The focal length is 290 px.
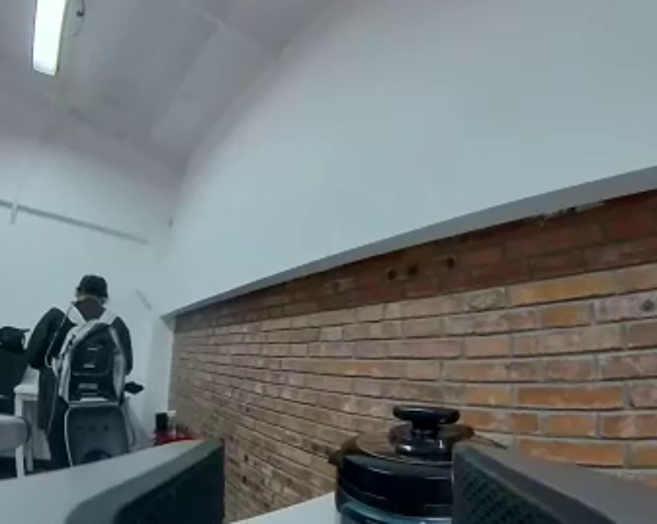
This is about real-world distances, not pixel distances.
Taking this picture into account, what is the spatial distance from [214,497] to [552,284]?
0.72m

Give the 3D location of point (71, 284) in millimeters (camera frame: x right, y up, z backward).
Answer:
(-2252, -130, -2134)

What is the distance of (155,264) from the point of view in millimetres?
2701

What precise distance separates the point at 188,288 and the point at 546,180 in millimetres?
2022

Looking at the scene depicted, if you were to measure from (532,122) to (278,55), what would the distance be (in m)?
1.93

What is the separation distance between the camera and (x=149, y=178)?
289.1 cm

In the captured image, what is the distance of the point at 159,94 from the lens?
227.2cm

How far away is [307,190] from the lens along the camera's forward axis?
1109 millimetres

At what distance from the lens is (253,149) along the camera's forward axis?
1.66 metres

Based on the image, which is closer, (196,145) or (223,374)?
(223,374)

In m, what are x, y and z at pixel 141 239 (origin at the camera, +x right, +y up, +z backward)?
(-1.839, 0.261, -2.684)

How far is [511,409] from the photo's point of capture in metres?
0.54

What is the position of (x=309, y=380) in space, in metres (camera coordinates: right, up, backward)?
(-0.070, -0.435, -1.036)

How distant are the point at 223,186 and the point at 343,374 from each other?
4.842ft

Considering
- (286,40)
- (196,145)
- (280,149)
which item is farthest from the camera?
(196,145)

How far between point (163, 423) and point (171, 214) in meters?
2.09

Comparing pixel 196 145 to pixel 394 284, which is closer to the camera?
pixel 394 284

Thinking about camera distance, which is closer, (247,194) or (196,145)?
(247,194)

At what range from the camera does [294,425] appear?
1.03m

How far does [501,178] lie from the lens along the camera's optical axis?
0.58m

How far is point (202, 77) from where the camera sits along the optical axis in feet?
7.00

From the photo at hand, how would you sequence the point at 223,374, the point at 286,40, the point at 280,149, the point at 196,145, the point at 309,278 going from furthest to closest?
the point at 196,145
the point at 286,40
the point at 223,374
the point at 280,149
the point at 309,278

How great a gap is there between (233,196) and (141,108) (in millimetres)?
1736
